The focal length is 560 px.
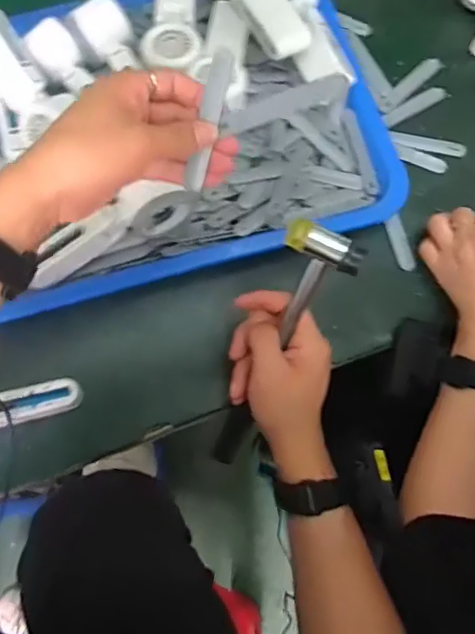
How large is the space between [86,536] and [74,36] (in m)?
0.568

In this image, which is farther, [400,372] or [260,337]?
[400,372]

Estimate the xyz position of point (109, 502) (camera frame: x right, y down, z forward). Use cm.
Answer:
(-16.2, 22.6, 70.9)

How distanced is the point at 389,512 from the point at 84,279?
1.083 feet

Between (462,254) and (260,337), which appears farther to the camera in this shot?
(462,254)

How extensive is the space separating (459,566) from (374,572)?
0.062 meters

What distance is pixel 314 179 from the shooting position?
558 millimetres

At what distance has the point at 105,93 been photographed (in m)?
0.323

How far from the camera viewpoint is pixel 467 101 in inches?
25.39

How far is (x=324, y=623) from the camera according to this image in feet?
1.475

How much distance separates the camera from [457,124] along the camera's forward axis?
25.84 inches

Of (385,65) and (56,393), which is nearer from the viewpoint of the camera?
(56,393)

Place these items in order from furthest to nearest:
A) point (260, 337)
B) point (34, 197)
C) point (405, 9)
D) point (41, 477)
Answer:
point (405, 9)
point (41, 477)
point (260, 337)
point (34, 197)

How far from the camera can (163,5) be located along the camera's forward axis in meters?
0.540

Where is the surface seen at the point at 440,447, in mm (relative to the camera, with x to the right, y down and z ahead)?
(164, 104, 497)

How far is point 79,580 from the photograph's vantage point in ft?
2.249

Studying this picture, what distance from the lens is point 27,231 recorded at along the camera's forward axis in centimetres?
32.2

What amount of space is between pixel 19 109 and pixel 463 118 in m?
0.492

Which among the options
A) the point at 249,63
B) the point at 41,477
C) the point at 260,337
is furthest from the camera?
the point at 249,63

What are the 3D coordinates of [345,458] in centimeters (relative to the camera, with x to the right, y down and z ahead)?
(8.8, 11.7, 50.4)

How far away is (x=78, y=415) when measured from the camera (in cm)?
52.6

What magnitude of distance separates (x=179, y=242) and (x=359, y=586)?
313 millimetres

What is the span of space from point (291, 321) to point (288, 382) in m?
0.049
